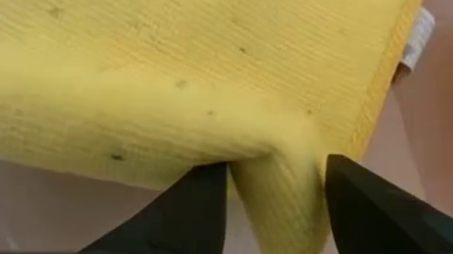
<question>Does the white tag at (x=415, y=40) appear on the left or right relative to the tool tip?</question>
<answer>right</answer>
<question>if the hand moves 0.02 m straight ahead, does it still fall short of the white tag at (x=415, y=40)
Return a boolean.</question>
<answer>true</answer>
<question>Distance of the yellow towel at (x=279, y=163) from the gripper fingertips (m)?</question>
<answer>0.012</answer>
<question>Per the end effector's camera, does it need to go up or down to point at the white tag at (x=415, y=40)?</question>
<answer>up</answer>
